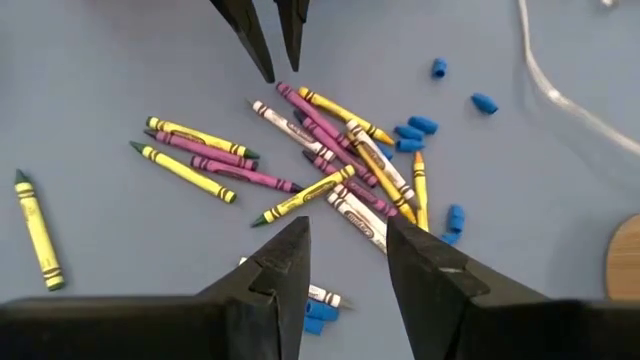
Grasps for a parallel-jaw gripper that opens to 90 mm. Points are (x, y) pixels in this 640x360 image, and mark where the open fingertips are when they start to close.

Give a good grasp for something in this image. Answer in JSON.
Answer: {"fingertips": [[181, 198], [233, 128]]}

